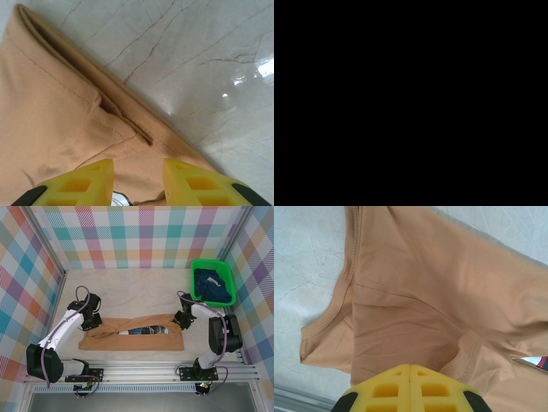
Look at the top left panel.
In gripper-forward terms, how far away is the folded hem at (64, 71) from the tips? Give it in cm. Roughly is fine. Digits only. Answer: 1
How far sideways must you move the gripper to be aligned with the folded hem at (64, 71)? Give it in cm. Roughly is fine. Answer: left: 3
